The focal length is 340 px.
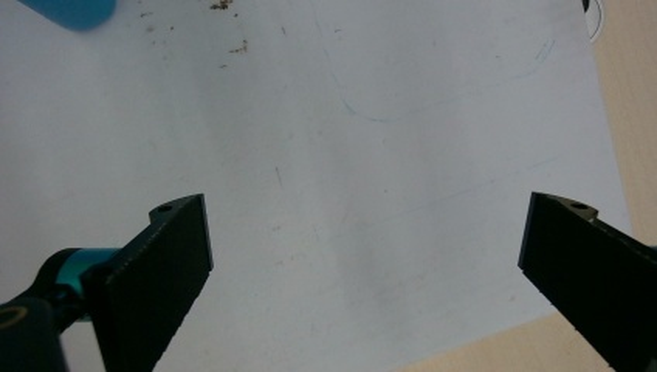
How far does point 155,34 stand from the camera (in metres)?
0.239

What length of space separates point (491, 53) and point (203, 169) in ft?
0.777

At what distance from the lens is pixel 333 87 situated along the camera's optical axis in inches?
9.91

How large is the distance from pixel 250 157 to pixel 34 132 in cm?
15.3

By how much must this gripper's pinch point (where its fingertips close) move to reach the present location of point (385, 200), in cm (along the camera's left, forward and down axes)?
(-3.5, 15.0, 0.5)

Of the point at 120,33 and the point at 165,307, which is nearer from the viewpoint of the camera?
the point at 165,307

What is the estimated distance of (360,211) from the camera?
261mm

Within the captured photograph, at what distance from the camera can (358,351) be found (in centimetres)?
27.1

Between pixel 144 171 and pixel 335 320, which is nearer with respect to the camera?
pixel 144 171

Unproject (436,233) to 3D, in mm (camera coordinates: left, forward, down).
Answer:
(-86, 267, 38)

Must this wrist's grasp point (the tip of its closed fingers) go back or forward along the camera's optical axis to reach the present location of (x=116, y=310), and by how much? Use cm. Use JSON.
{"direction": "back", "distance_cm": 5.4}

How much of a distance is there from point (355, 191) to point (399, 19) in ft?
0.436

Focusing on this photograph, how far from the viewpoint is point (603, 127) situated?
0.271 metres

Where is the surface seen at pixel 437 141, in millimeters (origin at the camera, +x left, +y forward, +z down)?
(-85, 261, -34)

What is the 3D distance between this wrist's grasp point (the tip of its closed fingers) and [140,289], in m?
0.067

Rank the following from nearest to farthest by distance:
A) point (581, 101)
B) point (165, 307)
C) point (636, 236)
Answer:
point (165, 307) < point (581, 101) < point (636, 236)

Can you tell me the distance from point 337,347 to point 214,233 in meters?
0.133

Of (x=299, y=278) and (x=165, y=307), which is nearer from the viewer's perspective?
(x=165, y=307)

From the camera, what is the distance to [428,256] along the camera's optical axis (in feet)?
0.881

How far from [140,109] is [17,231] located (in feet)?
0.415

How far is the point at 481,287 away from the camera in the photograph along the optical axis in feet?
0.899

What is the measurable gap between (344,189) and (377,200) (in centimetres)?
2.7

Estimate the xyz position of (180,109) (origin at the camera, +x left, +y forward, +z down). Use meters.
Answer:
(0.107, 0.245, -0.056)

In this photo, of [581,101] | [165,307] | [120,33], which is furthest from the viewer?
[581,101]

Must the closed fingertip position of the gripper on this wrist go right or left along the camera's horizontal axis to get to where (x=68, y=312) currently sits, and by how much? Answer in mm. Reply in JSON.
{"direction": "left", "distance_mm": 53}

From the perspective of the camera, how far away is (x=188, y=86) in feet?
0.800

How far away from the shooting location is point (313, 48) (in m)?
0.248
